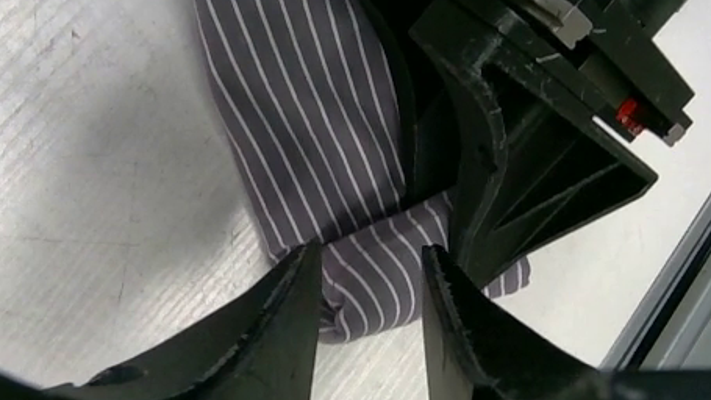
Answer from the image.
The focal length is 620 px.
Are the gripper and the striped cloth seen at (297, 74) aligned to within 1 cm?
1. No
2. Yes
1
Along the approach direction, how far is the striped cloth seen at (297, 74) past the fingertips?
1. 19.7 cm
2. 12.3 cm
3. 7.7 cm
3
